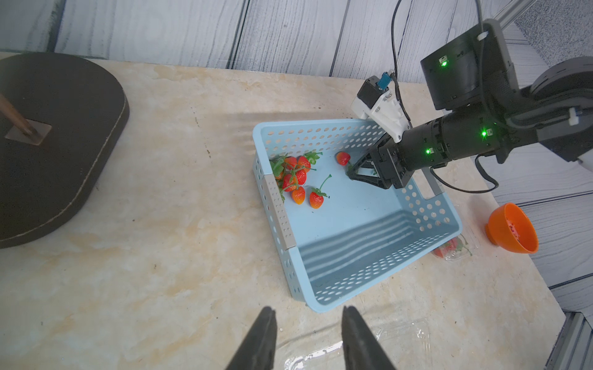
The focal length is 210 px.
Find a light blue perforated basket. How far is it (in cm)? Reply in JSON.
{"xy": [344, 244], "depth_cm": 32.3}
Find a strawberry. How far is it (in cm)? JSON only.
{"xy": [316, 197], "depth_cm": 31.4}
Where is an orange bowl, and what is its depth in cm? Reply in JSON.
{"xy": [509, 228], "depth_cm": 43.9}
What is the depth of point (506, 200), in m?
0.611
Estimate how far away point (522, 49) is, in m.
0.531
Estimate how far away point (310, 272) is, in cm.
28.5
